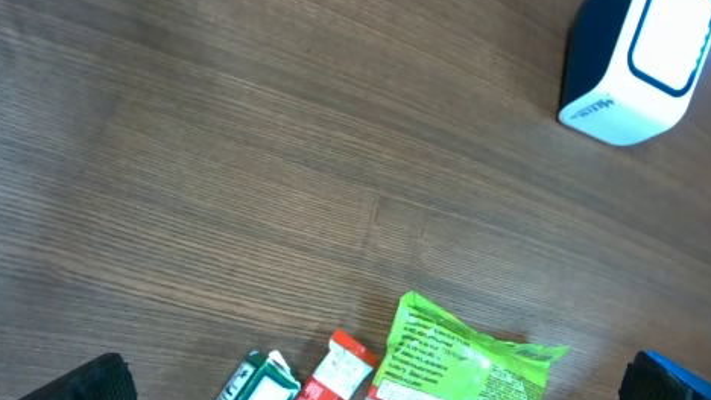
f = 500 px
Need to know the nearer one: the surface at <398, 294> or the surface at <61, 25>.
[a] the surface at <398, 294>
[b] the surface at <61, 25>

b

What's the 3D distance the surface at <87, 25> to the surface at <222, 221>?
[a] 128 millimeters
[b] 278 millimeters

a

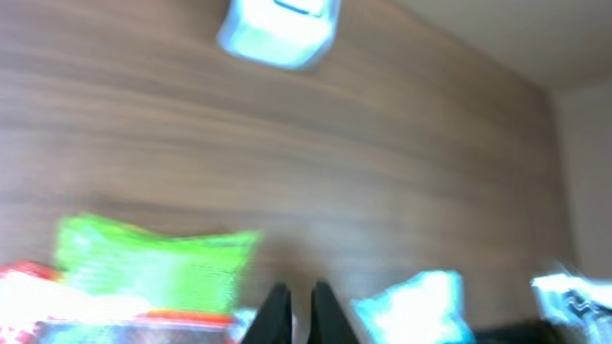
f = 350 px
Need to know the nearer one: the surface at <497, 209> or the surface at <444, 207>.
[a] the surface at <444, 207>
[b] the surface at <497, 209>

a

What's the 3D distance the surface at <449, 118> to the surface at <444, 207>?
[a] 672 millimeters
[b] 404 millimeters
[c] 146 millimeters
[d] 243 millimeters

c

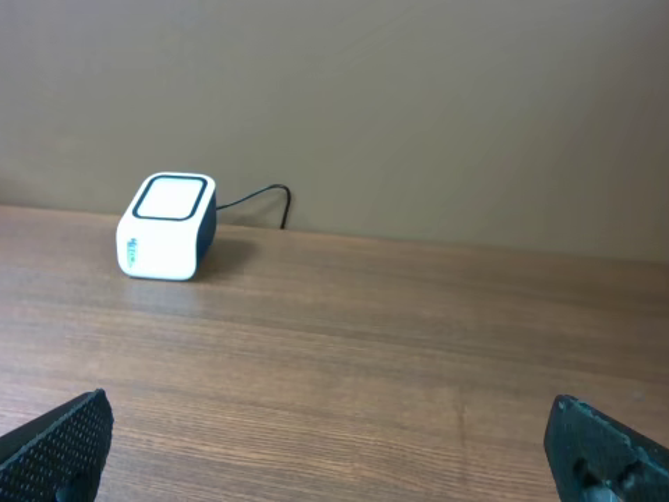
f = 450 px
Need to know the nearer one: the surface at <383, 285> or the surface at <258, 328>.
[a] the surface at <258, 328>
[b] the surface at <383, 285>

a

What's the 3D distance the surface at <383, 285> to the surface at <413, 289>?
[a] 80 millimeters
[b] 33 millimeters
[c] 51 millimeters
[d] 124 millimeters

b

